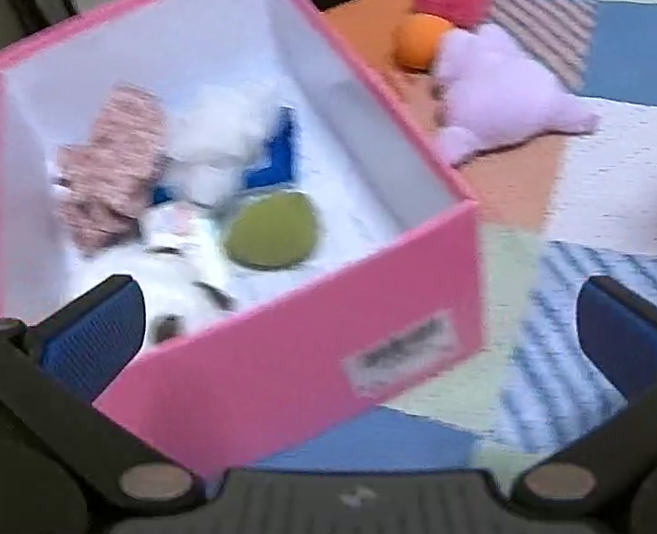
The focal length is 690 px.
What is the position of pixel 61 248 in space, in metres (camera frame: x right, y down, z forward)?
(-0.174, -0.007, 0.430)

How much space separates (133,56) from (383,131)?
0.224 metres

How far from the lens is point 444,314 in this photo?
29.7cm

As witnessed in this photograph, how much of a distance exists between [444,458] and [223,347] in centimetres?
12.2

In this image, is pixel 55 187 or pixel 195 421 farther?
pixel 55 187

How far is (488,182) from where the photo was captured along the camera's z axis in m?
0.407

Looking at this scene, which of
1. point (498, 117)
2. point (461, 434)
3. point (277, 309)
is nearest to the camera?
point (277, 309)

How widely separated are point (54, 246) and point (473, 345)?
10.24 inches

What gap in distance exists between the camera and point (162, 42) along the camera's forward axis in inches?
18.03

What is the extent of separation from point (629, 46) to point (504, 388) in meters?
0.283

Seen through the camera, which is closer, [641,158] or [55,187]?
[641,158]

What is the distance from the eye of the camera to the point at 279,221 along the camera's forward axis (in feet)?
1.264

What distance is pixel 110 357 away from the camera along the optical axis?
0.447 feet

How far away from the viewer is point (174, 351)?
0.243m

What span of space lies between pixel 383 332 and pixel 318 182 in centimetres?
17.1

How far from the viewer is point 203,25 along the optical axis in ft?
1.509

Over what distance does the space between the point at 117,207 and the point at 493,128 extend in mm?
231

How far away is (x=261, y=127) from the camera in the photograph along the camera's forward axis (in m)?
0.401

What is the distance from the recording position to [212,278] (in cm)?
37.6

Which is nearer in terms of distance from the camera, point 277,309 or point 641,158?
point 277,309

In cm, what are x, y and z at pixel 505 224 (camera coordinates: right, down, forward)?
(10.1, -2.2, 38.4)

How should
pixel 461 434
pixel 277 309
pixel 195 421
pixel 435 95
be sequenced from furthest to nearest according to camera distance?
pixel 435 95 → pixel 461 434 → pixel 195 421 → pixel 277 309

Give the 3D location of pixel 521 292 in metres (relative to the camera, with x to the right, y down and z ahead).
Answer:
(0.101, 0.015, 0.354)
